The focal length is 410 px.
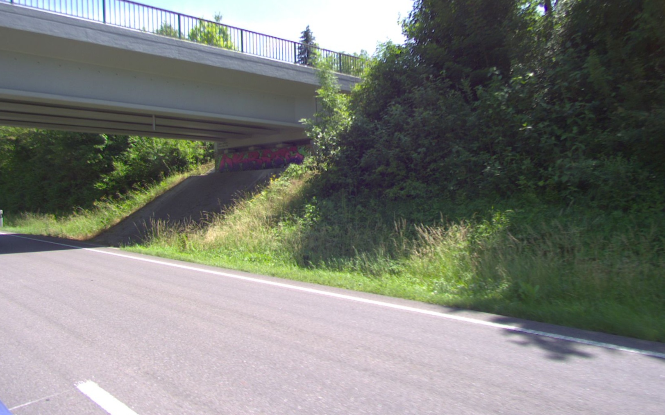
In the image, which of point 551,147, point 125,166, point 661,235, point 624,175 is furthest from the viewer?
point 125,166

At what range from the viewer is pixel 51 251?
12209 millimetres

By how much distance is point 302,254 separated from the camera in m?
9.75

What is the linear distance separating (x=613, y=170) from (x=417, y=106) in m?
5.59

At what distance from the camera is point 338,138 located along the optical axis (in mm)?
14037

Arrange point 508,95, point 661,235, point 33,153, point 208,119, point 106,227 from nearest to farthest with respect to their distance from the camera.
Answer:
point 661,235
point 508,95
point 208,119
point 106,227
point 33,153

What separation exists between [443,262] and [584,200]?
3.62 m

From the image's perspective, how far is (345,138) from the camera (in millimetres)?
13545

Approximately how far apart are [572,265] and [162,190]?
71.9 ft

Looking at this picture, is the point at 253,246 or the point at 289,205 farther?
the point at 289,205

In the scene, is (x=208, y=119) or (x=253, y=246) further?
(x=208, y=119)

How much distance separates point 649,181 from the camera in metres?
9.20

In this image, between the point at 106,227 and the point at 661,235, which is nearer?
the point at 661,235

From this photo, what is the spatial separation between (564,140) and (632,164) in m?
1.63

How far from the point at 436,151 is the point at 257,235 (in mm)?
5719

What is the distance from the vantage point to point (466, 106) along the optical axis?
1405 cm

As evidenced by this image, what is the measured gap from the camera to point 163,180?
83.5 feet

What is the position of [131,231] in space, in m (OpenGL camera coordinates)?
(-10.27, -1.17, -20.30)

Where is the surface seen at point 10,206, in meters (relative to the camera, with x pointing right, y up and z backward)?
(-30.16, 0.06, -36.50)

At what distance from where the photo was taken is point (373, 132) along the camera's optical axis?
39.6ft

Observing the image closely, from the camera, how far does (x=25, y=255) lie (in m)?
11.5

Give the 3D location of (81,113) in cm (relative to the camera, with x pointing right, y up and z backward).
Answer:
(-984, 360, -1537)

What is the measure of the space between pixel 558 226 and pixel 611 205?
125cm
